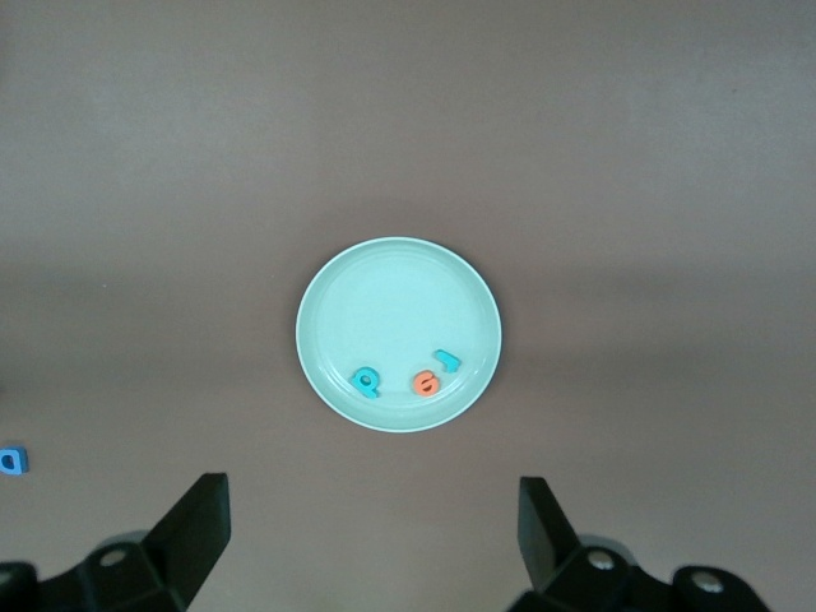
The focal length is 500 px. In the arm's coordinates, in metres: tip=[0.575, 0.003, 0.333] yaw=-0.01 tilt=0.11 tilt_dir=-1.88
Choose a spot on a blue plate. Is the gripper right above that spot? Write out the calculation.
Blue plate: at (398, 334)
Where the gripper would land: (407, 293)
Offset right in the image ≈ -0.011 m
Offset up in the image ≈ -0.042 m
Image right, in the arm's axes = (cos(yaw), sin(yaw)) = (cos(-0.01), sin(-0.01)) = (1.000, -0.010)
Image up, in the arm's axes = (-sin(yaw), cos(yaw)) = (0.010, 1.000)
Move = offset right × image right + offset up × image up = -0.011 × (1.000, -0.010) + (-0.042) × (0.010, 1.000) = (-0.011, -0.042) m
Target = tip + move = (0.575, 0.003) + (-0.011, -0.042) = (0.564, -0.039) m
Distance to move = √((-0.011)² + (-0.042)²) = 0.043 m
Lined up (within 0.02 m)? 0.043 ≥ 0.02, so no
